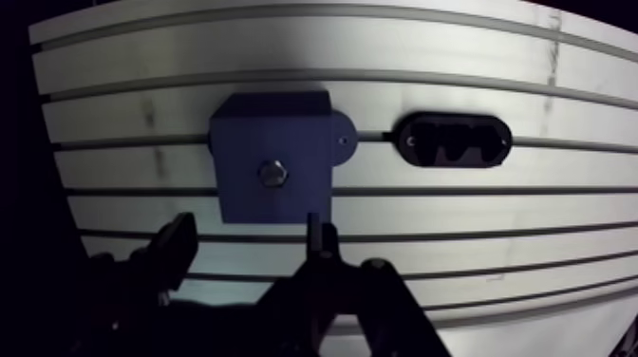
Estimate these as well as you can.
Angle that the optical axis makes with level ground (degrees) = 64
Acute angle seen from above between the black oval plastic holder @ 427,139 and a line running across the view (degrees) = 2
